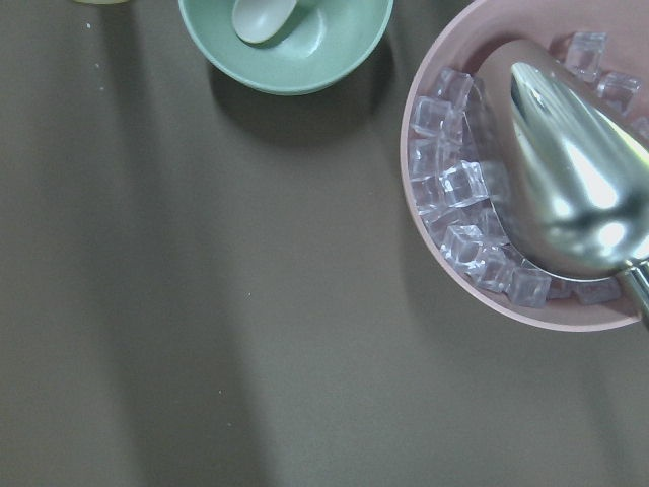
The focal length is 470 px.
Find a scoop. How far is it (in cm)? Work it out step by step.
Position in the image: (564, 166)
Endpoints: (515, 246), (624, 126)
Apparent size = sqrt((624 - 515)^2 + (246 - 126)^2) = 162 px
Real size ≈ 8.8 cm
Distance from the camera = focal length * real size / apparent size = 470 * 8.8 / 162 = 25.5 cm
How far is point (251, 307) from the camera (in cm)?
34.6
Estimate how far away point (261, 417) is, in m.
0.35
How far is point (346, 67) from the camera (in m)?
0.30
